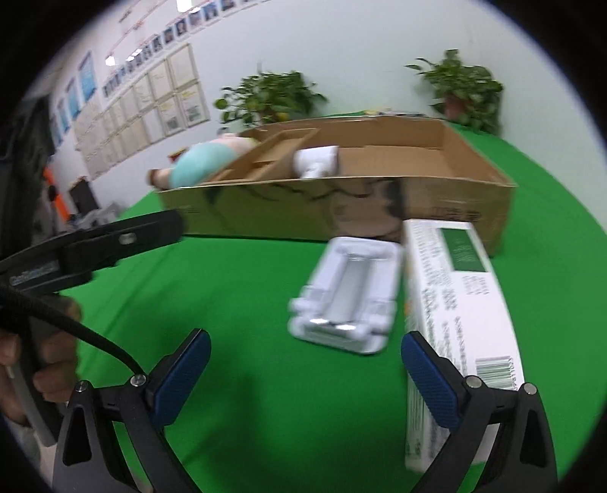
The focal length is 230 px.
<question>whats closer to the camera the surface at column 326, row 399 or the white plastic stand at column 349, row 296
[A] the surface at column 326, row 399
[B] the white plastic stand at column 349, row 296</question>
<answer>[A] the surface at column 326, row 399</answer>
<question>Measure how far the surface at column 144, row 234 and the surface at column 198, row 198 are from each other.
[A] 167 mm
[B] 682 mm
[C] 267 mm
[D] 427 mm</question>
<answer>[A] 167 mm</answer>
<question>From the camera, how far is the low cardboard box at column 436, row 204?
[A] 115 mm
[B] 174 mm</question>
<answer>[B] 174 mm</answer>
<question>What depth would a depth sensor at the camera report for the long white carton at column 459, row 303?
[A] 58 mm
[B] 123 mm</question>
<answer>[B] 123 mm</answer>
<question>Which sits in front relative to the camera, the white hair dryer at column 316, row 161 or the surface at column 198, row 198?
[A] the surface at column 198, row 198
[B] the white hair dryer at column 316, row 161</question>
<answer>[A] the surface at column 198, row 198</answer>
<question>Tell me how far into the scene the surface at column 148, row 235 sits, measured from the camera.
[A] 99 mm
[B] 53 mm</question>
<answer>[A] 99 mm</answer>
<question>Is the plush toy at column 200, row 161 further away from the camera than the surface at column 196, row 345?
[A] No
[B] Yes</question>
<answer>[B] Yes</answer>
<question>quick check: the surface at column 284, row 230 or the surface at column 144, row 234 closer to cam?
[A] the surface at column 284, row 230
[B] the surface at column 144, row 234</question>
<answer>[B] the surface at column 144, row 234</answer>
